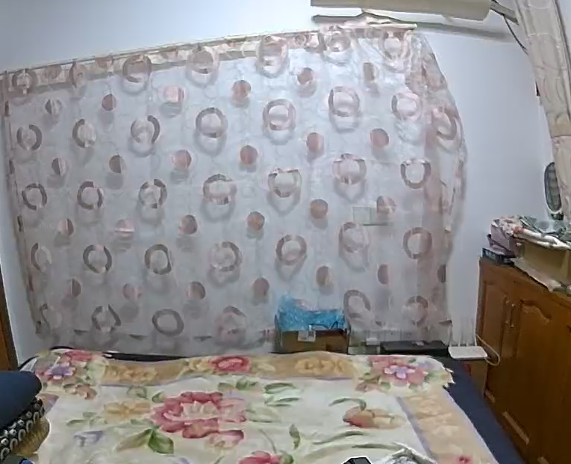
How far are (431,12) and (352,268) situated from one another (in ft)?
4.25

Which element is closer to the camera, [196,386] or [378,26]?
[196,386]

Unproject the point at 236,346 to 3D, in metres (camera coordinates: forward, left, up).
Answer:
(2.111, 0.223, -0.530)

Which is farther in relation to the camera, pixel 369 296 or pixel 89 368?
pixel 369 296

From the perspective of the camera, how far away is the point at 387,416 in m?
1.07

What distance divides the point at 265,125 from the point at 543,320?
1.39 meters

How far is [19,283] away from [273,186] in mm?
1355

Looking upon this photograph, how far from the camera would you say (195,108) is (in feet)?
6.72

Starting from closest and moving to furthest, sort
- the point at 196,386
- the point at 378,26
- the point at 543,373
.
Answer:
1. the point at 196,386
2. the point at 543,373
3. the point at 378,26

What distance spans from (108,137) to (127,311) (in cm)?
83.7

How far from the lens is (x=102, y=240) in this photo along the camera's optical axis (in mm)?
2073

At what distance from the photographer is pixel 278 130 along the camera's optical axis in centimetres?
206.4

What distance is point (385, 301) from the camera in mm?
2083

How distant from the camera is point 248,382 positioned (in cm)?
127.4

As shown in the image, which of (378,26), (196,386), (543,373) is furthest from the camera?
(378,26)

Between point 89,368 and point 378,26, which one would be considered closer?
point 89,368

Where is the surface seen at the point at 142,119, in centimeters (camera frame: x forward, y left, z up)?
(204.5, 62.5, 53.7)

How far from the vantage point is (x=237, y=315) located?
2.10 meters

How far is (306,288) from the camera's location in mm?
2102

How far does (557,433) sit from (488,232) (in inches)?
40.21

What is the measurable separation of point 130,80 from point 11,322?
1371 millimetres

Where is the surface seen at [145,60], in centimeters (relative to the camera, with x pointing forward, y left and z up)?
(202.5, 60.0, 83.0)

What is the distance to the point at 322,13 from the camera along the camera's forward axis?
6.674 feet
